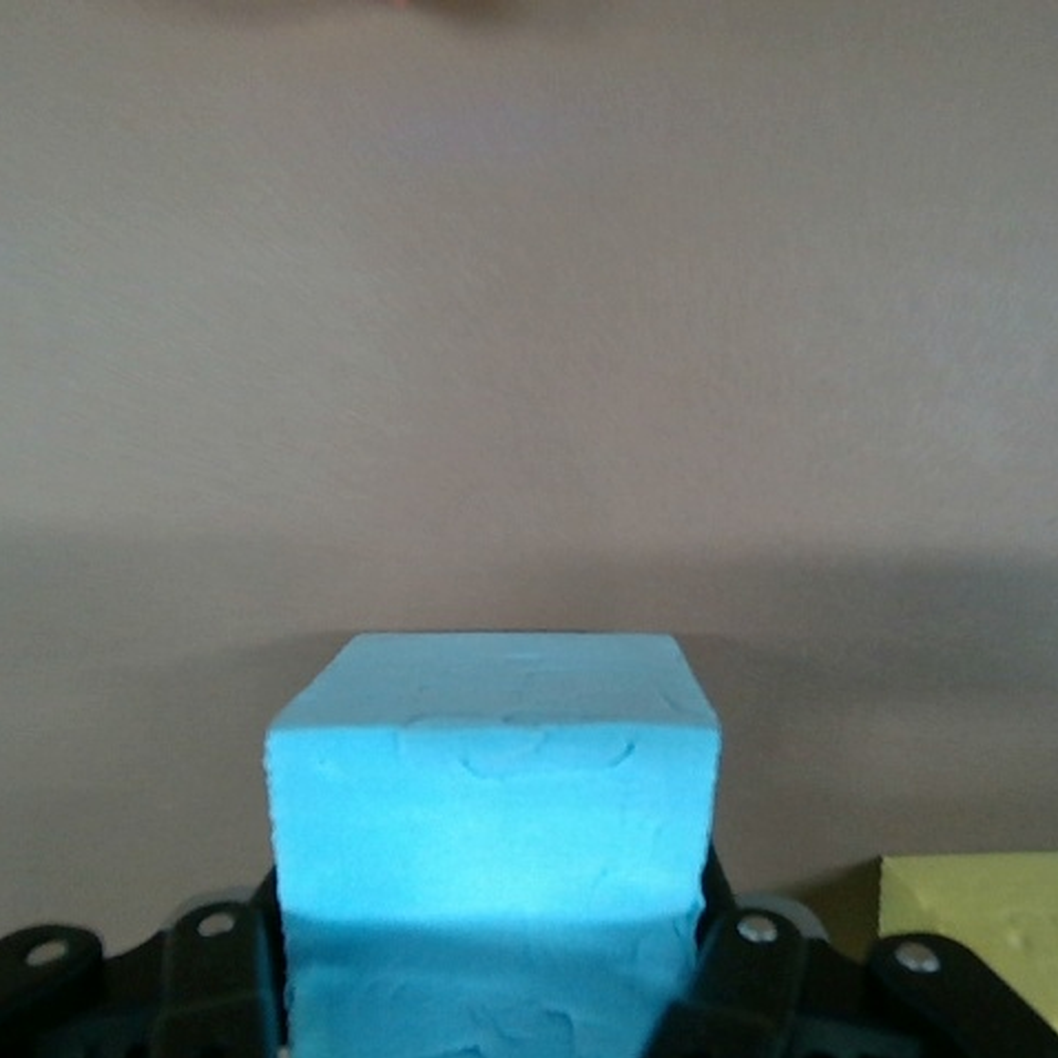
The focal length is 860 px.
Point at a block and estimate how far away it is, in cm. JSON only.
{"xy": [492, 797], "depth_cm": 11.5}
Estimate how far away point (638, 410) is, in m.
0.182
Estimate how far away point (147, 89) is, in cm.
17.2
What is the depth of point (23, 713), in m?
0.183
